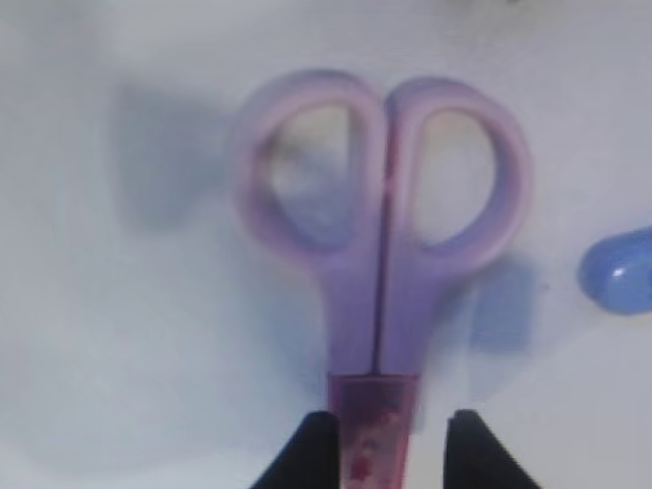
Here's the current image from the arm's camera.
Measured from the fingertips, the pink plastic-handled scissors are 3.7 centimetres away.
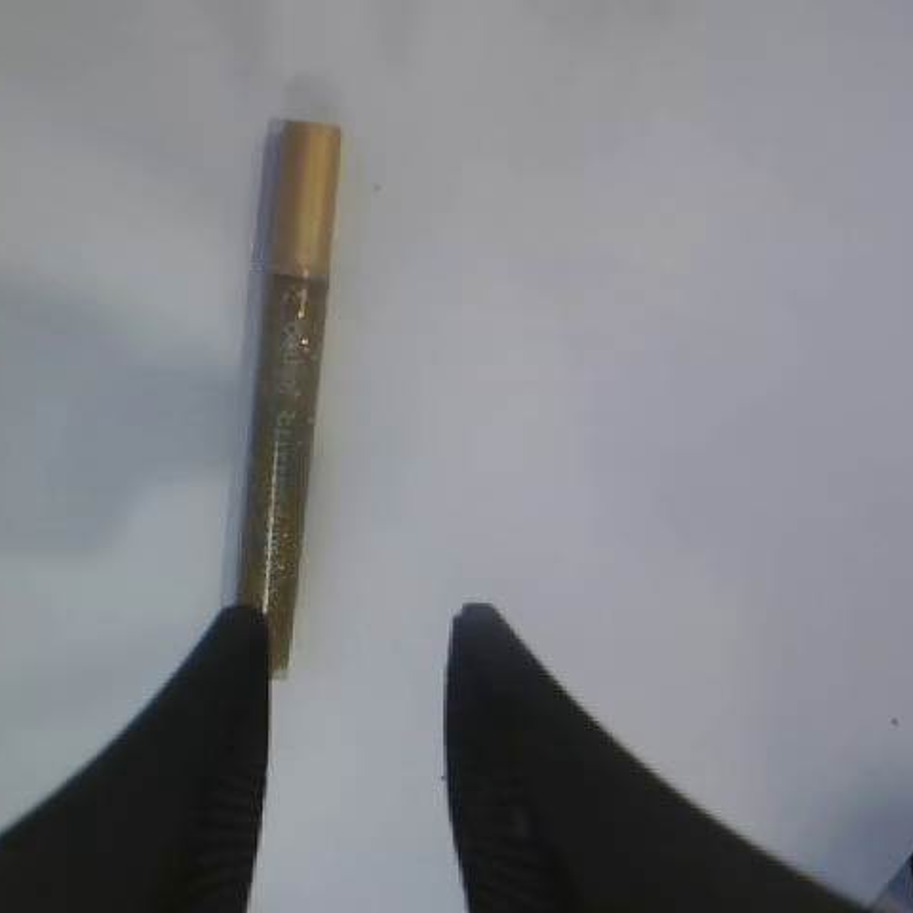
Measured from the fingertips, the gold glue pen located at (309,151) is 12.2 centimetres away.
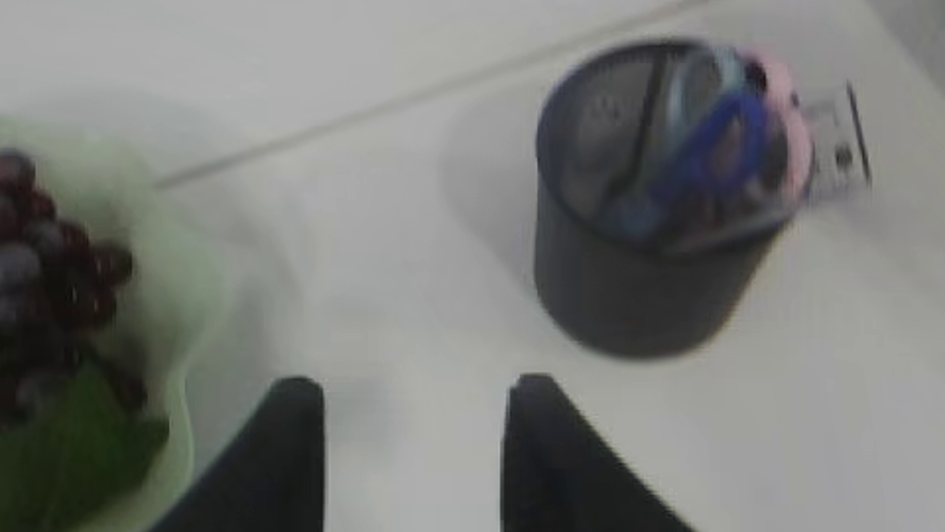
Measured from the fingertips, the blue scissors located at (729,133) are 19.7 centimetres away.
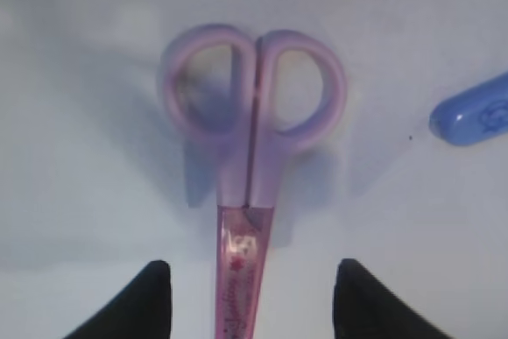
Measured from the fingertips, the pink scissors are 4.6 centimetres away.
